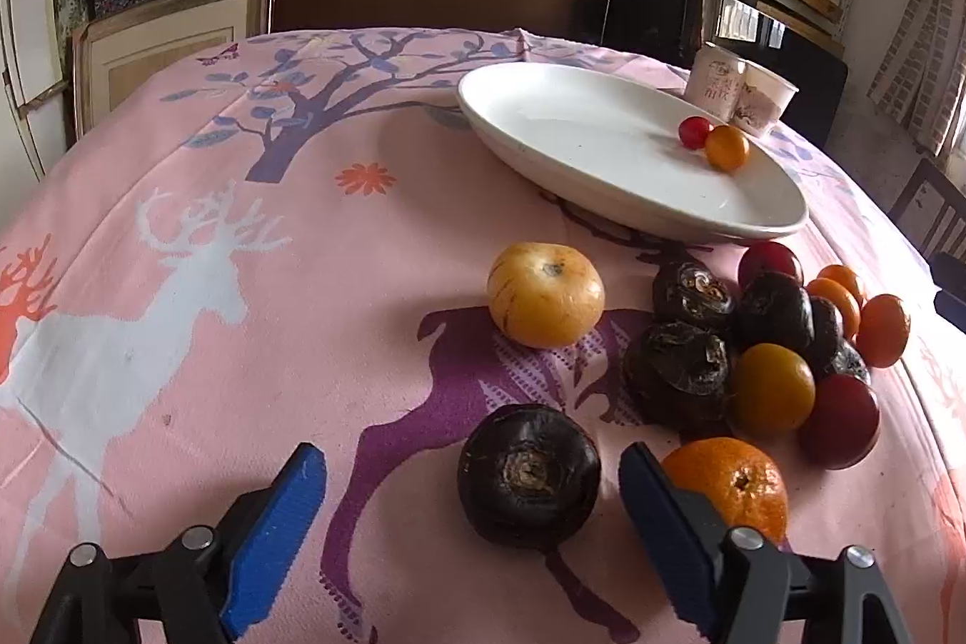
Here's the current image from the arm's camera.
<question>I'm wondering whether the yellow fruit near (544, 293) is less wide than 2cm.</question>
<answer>no</answer>
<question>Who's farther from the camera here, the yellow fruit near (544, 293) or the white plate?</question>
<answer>the white plate</answer>
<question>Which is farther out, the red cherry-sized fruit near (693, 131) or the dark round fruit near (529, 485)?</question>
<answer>the red cherry-sized fruit</answer>
